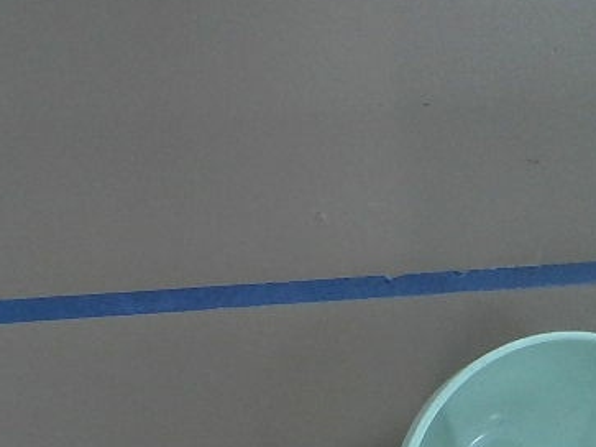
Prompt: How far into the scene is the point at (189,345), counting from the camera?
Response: 32.2 cm

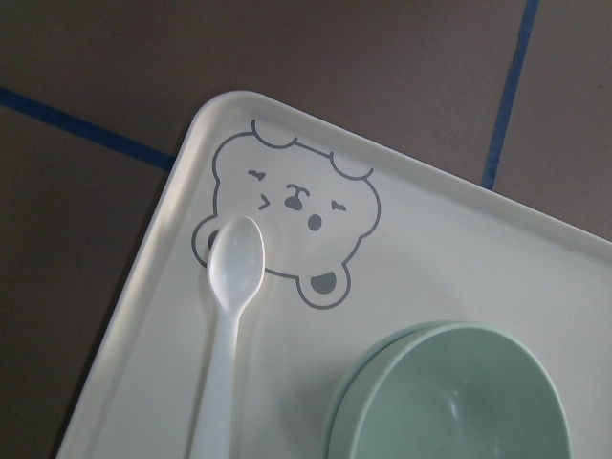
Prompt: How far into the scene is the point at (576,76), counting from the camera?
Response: 34.5 cm

